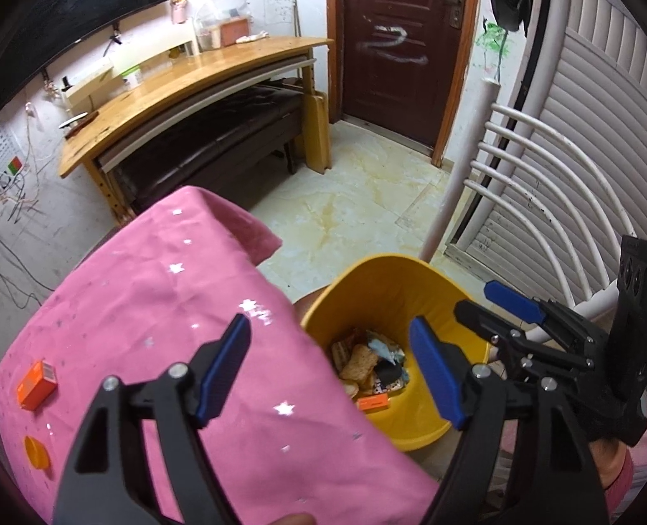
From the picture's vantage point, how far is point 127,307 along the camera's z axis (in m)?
0.18

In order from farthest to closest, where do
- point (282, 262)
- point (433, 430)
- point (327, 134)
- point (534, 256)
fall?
point (327, 134) → point (282, 262) → point (534, 256) → point (433, 430)

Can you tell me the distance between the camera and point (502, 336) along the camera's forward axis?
4.73 inches

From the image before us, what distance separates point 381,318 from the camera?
439 millimetres

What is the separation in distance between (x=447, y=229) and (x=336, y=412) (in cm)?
119.9

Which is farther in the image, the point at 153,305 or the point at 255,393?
the point at 153,305

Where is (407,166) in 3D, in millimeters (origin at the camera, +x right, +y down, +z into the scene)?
(508, -586, 1435)

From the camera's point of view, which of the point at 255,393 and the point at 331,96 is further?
the point at 331,96

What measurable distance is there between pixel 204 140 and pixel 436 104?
49.52 inches

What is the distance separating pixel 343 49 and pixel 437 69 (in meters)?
0.66

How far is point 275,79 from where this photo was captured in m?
1.22

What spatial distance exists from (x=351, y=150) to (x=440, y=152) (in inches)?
22.12

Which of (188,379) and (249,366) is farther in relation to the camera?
(249,366)

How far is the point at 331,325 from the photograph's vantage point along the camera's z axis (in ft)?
1.20

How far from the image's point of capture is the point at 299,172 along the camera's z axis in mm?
1405

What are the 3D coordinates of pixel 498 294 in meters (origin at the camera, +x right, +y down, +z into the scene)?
(0.145, 0.027, 0.177)

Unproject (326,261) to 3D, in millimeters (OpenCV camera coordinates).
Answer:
(11, -3, 1095)

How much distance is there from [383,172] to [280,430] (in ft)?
4.78

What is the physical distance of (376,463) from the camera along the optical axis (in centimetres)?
12.0

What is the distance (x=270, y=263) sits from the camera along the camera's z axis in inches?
43.22

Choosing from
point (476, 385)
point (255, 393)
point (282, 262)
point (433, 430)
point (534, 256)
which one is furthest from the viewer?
point (282, 262)

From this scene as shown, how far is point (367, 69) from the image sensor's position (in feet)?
4.29

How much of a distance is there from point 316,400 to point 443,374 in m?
0.10
